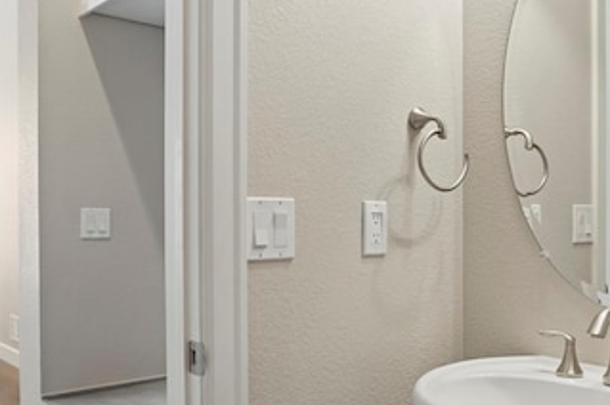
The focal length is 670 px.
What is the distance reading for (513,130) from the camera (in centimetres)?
155

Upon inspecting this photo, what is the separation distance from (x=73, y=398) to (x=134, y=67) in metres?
1.28

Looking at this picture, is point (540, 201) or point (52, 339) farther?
point (52, 339)

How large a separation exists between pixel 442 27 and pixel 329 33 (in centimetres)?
37

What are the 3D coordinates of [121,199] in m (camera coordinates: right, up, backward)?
(-0.71, 0.01, -2.67)

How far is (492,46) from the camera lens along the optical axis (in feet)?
5.26

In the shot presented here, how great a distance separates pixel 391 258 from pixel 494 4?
66cm

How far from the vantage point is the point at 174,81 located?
1252 mm

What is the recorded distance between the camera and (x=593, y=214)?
143 cm

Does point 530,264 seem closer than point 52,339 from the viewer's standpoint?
Yes

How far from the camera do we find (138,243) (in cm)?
273

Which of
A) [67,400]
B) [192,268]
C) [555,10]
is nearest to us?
[192,268]

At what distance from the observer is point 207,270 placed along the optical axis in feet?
3.95

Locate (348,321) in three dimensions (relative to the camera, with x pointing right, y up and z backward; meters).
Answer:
(0.09, -0.25, -1.42)

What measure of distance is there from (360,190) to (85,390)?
5.37 ft

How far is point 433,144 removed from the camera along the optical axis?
159 cm

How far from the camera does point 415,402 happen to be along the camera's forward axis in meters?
1.18

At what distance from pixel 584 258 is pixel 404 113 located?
1.67ft

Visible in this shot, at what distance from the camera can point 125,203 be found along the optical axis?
2686 millimetres

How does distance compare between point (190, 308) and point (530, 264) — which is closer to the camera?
point (190, 308)

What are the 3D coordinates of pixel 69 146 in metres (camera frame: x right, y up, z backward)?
(-0.86, 0.20, -2.54)

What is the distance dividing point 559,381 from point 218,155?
0.80m

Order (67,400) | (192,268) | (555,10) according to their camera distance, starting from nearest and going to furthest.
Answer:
(192,268), (555,10), (67,400)
